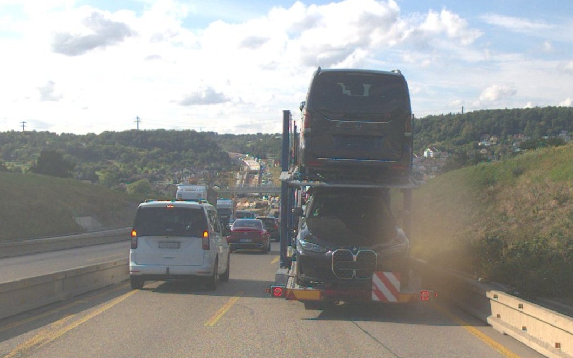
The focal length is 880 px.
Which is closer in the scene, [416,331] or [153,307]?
[416,331]

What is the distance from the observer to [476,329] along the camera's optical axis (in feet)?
39.9

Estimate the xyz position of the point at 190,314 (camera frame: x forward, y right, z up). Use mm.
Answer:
(13862, -1517, -2055)

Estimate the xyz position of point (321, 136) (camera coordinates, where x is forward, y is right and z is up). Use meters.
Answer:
(13.89, 0.55, 0.64)

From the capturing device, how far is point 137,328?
12.1 meters

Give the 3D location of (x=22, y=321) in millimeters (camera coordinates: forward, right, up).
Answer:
(12721, -3791, -1957)

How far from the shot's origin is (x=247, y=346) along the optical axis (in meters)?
10.4

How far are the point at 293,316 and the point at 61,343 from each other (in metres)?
4.15

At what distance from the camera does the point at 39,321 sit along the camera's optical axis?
41.9 feet

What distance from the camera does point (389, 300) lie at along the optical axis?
1306 cm

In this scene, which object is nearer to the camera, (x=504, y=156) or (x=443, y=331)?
(x=443, y=331)

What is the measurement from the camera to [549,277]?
16.7 metres

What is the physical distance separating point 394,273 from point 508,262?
8.94 m

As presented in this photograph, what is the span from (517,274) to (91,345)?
41.8 ft

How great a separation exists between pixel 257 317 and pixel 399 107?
152 inches

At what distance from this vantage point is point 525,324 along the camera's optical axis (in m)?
11.1

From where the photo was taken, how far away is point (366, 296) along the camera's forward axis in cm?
1342

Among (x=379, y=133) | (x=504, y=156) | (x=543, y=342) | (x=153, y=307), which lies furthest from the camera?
(x=504, y=156)

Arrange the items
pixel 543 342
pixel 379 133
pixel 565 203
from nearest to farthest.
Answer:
pixel 543 342 → pixel 379 133 → pixel 565 203

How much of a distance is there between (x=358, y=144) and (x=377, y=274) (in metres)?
2.17

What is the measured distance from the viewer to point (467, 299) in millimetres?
15279

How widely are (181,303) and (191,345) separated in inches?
210

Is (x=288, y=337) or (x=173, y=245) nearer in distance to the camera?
(x=288, y=337)
